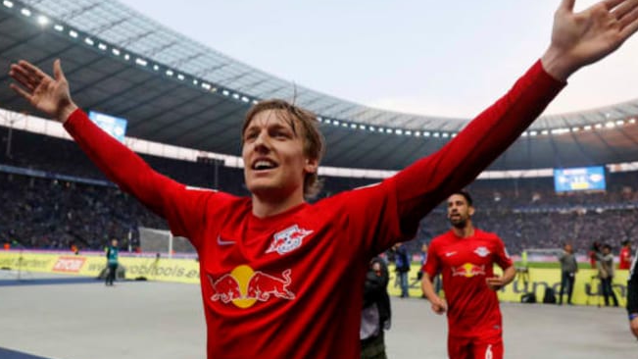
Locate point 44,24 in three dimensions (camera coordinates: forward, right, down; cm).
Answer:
(2712, -1486, -841)

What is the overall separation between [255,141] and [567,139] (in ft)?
183

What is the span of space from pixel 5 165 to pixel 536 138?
49.2 m

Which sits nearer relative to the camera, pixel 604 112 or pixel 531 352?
pixel 531 352

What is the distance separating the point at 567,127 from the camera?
4918 cm

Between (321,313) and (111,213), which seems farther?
(111,213)

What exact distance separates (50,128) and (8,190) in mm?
9293

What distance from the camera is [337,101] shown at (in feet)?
156

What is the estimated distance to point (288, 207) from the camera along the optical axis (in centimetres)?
212

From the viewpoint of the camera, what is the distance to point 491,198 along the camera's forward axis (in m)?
63.3

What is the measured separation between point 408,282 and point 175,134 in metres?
33.5

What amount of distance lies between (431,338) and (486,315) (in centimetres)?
461

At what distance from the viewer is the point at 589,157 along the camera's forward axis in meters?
56.6

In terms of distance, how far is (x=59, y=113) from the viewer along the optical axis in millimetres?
2469

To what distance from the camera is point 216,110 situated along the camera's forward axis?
41665 millimetres

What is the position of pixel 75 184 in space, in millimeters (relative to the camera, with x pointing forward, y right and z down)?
(46282, -22405, 494)

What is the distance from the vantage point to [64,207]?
43.0 m

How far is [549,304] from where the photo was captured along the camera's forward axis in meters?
16.5

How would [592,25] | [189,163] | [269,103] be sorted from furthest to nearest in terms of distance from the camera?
[189,163]
[269,103]
[592,25]

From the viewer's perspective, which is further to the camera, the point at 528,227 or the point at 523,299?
the point at 528,227

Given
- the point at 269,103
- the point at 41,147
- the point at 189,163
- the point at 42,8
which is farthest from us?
the point at 189,163

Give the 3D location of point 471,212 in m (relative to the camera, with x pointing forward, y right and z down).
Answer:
(5.88, 1.76, 0.38)

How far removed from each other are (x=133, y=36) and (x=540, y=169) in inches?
1973
